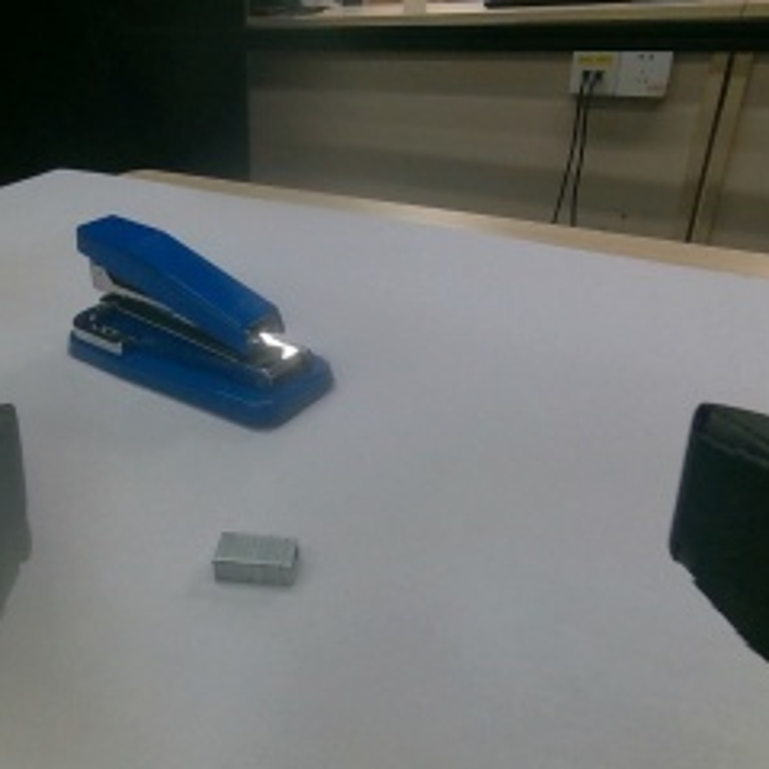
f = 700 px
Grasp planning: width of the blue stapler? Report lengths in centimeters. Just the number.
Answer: 5.7
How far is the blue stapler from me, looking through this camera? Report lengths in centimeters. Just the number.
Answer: 30.7
